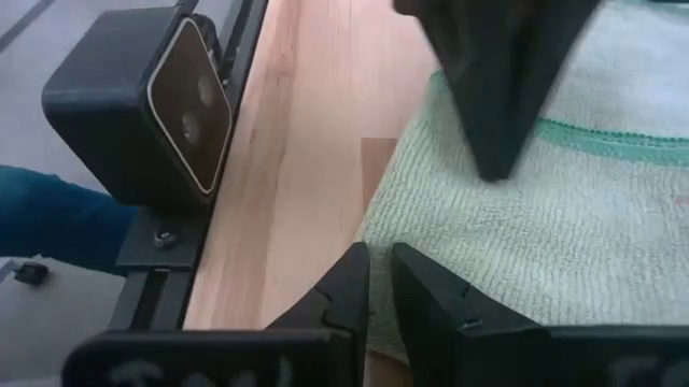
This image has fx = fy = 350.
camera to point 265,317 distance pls Around 10 cm.
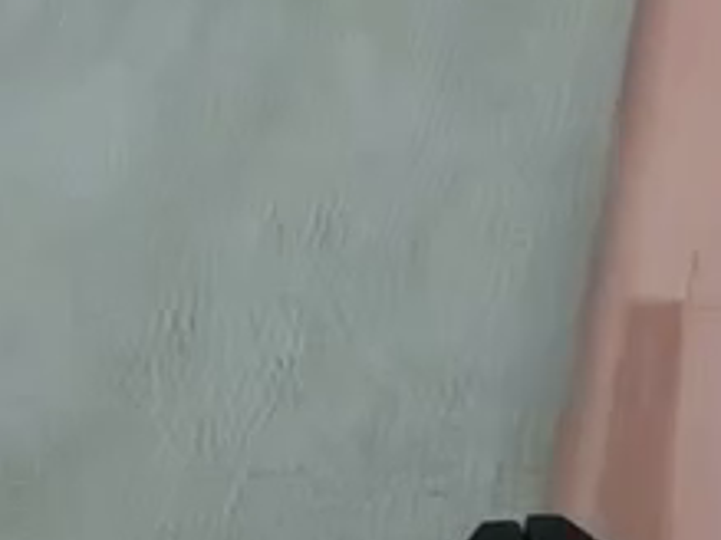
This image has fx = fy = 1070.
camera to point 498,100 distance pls Around 19 cm.
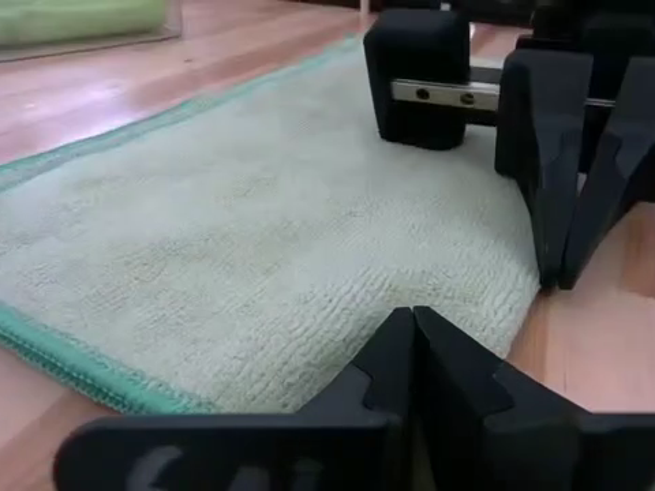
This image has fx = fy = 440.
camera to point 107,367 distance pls Around 12 cm.
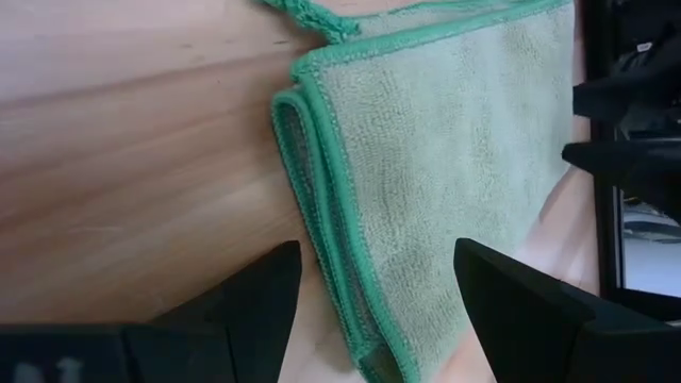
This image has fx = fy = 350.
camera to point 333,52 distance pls Around 9 cm.
